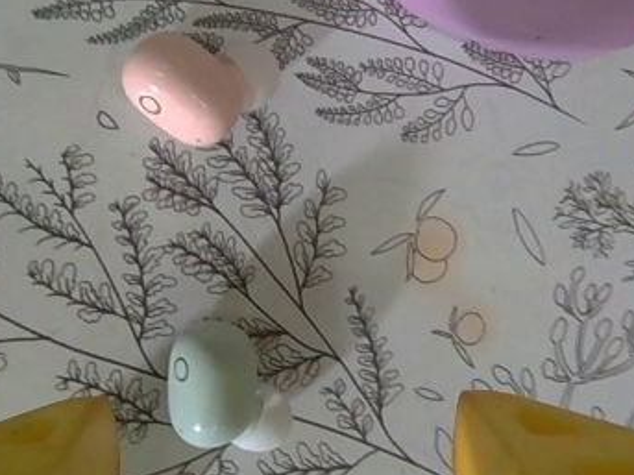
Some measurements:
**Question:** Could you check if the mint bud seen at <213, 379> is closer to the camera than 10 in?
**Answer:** yep

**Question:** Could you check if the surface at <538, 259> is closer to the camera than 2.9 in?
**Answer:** nope

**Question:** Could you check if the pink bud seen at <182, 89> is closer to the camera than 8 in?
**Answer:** yep

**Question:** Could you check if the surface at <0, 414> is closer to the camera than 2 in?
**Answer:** nope

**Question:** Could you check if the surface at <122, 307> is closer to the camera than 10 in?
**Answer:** yep

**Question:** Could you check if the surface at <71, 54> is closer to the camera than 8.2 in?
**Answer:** yep

